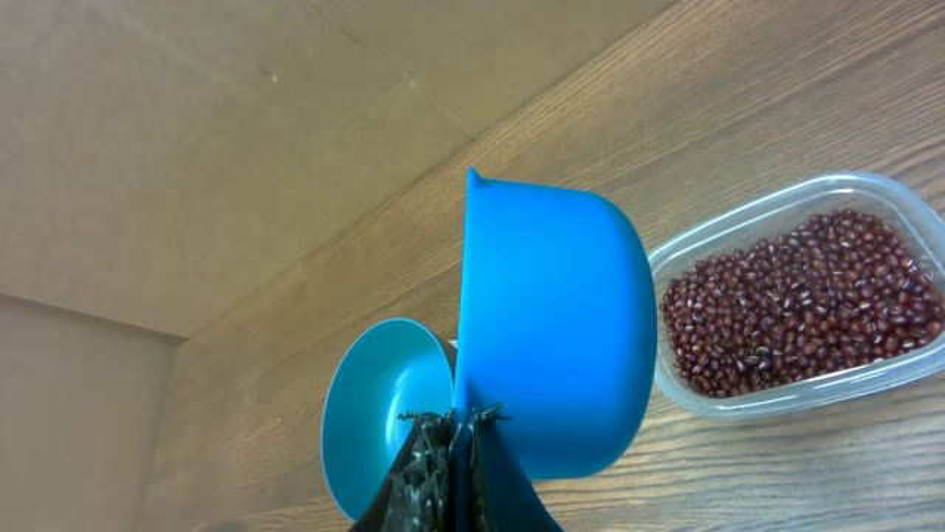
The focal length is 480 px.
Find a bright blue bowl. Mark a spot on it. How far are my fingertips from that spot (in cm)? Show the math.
Where the fingertips would meet: pixel (467, 439), depth ≈ 9.5 cm
Bright blue bowl: pixel (555, 294), depth ≈ 9.5 cm
Ahead = object depth - fingertip depth = 9.5 - 9.5 = 0.0 cm
Right of the fingertips ≈ 1.8 cm
Down from the fingertips ≈ -2.9 cm
Straight-line distance = √(ahead² + right² + down²) = √(0.0² + 1.8² + (-2.9)²) = 3.4 cm
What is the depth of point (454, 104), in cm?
55.4
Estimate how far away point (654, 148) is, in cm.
43.0
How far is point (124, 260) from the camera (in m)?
0.750
